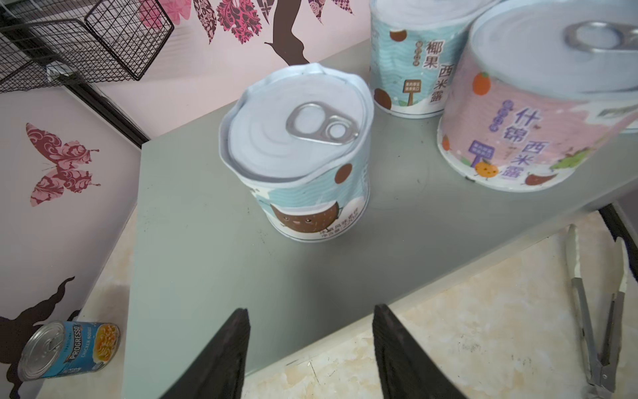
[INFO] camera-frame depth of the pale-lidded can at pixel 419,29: 12.5 centimetres
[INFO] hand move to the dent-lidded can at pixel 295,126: left: 0.5 centimetres, up: 6.5 centimetres and forward: 4.3 centimetres
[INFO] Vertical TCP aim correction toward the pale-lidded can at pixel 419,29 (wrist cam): up
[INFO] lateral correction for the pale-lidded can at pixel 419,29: right
